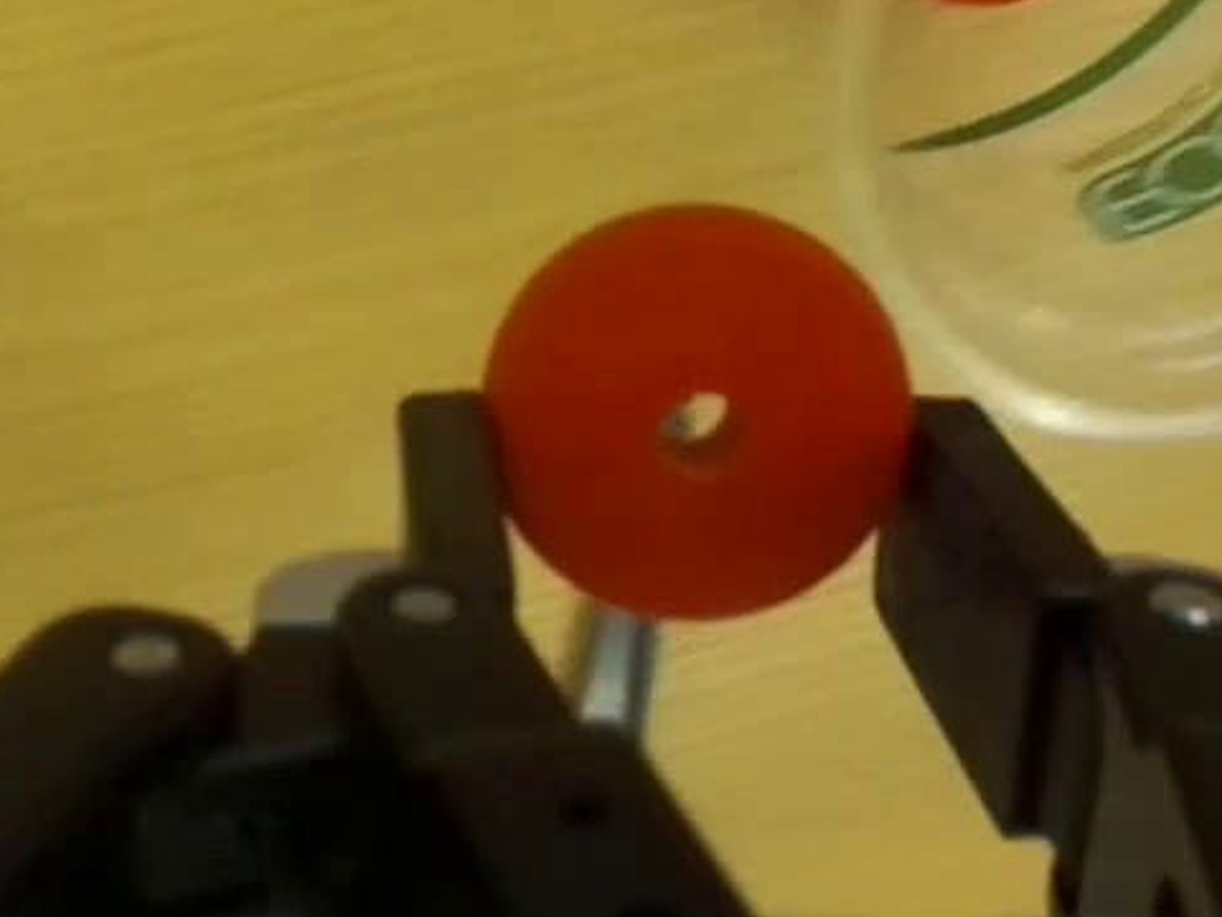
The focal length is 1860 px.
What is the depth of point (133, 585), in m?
0.33
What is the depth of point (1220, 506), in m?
0.36
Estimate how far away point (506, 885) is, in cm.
9.1
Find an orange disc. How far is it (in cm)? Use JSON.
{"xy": [608, 354], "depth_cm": 16.2}
